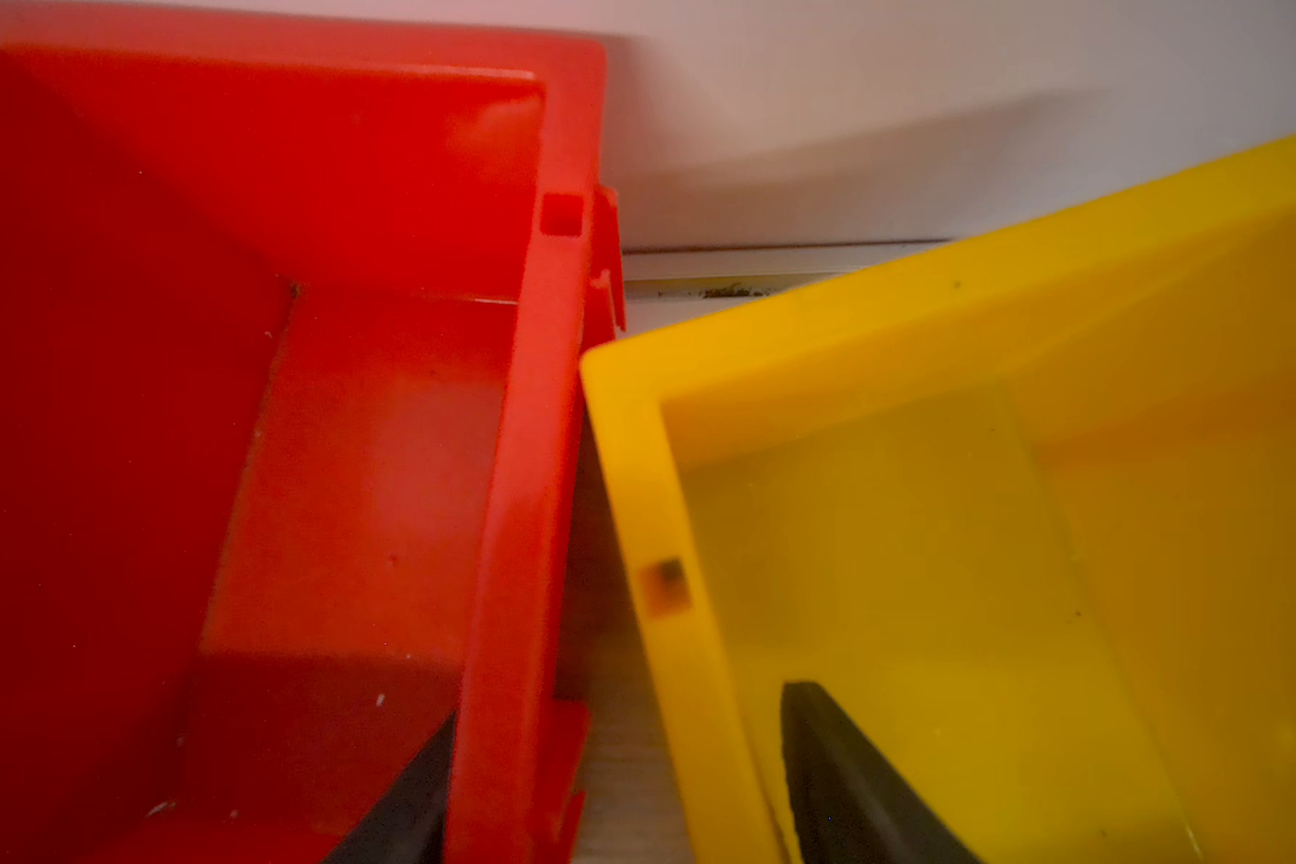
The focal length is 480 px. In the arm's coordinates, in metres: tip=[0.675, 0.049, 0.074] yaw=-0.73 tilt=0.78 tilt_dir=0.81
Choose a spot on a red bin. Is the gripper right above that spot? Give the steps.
Red bin: pixel (267, 275)
Where the gripper would land: (621, 680)
Offset right in the image: about -0.114 m
Offset up in the image: about 0.111 m
Image right, in the arm's axes = (cos(yaw), sin(yaw)) = (cos(-0.73), sin(-0.73)) = (0.745, -0.667)
Image up, in the arm's axes = (-sin(yaw), cos(yaw)) = (0.667, 0.745)
Move = offset right * image right + offset up * image up = -0.114 * (0.745, -0.667) + 0.111 * (0.667, 0.745) = (-0.011, 0.159) m
Goal = tip + move = (0.675, 0.049) + (-0.011, 0.159) = (0.664, 0.208) m
Length of the move = sqrt((-0.011)^2 + 0.159^2) = 0.159 m
Lined up (within 0.02 m)? 0.159 >= 0.02, so no
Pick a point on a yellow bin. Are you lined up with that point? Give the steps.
Yellow bin: pixel (951, 467)
Where the gripper would land: (621, 680)
Offset right in the image: about 0.102 m
Offset up in the image: about 0.058 m
Image right, in the arm's axes = (cos(yaw), sin(yaw)) = (cos(-0.73), sin(-0.73)) = (0.745, -0.667)
Image up, in the arm's axes = (-sin(yaw), cos(yaw)) = (0.667, 0.745)
Move = offset right * image right + offset up * image up = 0.102 * (0.745, -0.667) + 0.058 * (0.667, 0.745) = (0.115, -0.025) m
Goal = tip + move = (0.675, 0.049) + (0.115, -0.025) = (0.790, 0.024) m
Length of the move = sqrt(0.115^2 + (-0.025)^2) = 0.118 m
Lined up (within 0.02 m)? 0.118 >= 0.02, so no
